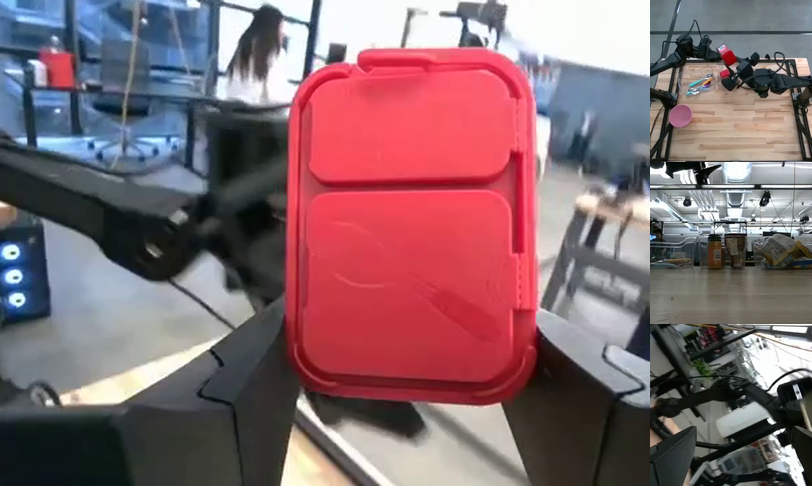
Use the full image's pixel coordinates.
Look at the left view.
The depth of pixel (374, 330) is 0.3 ft.
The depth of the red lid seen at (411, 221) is 0.3 ft.
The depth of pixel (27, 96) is 11.9 ft.
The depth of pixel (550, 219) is 13.3 ft.
